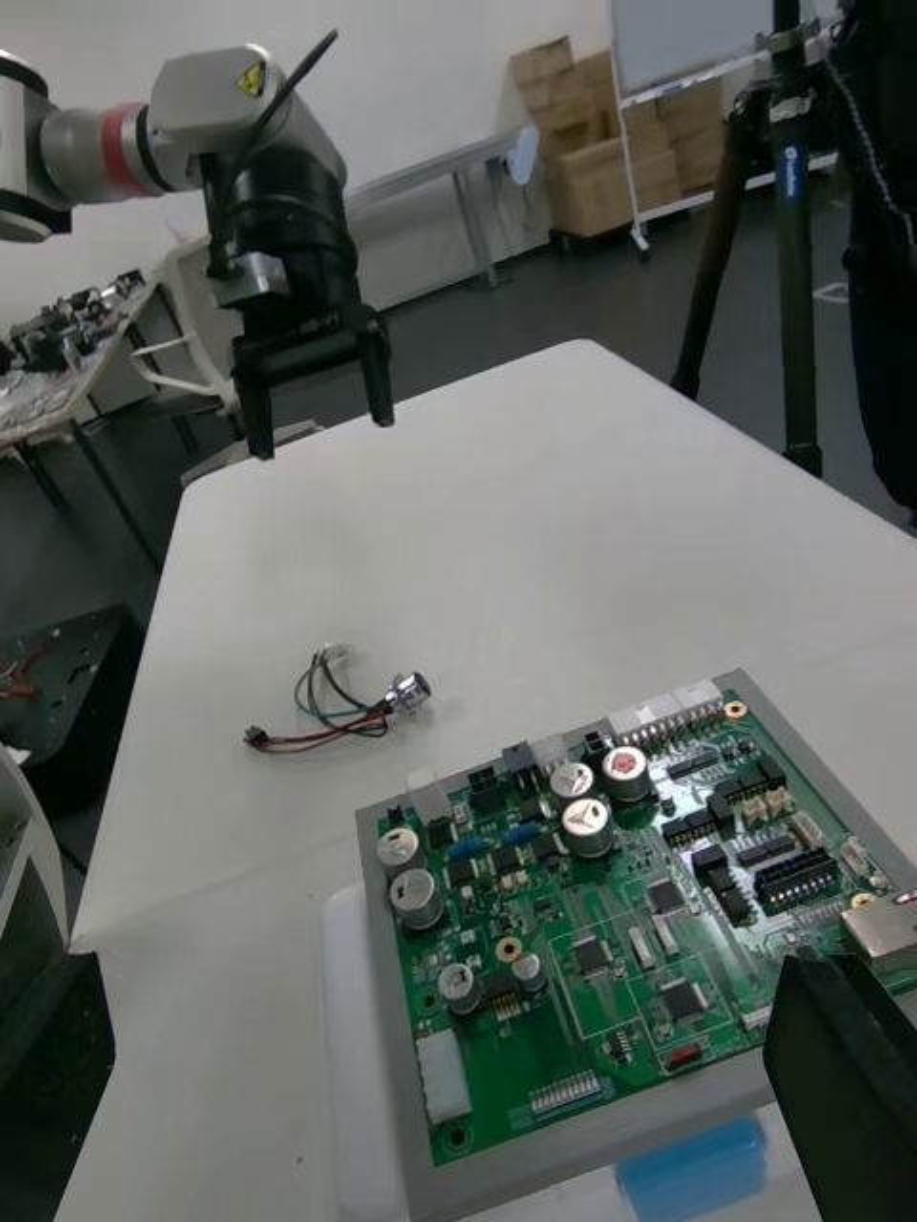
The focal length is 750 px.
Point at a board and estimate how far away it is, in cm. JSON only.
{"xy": [619, 995], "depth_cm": 25.1}
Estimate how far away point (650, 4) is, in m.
3.917
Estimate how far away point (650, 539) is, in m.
0.717
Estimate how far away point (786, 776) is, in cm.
29.4
